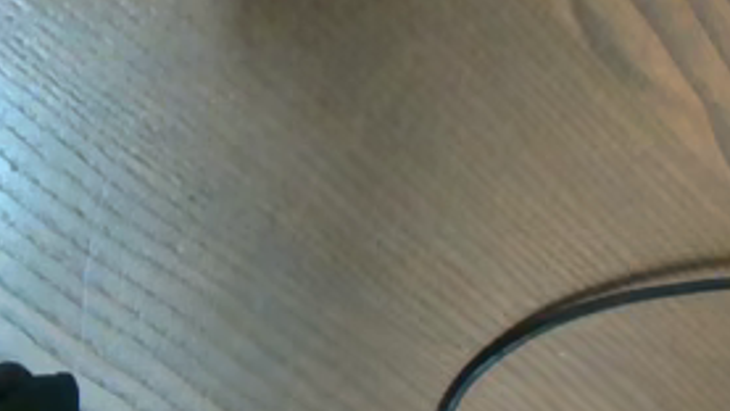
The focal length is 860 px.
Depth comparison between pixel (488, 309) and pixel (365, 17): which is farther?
Pixel (488, 309).

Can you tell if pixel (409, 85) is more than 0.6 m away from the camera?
Nope.

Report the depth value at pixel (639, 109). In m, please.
~0.274 m.

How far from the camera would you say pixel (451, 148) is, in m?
~0.263 m.

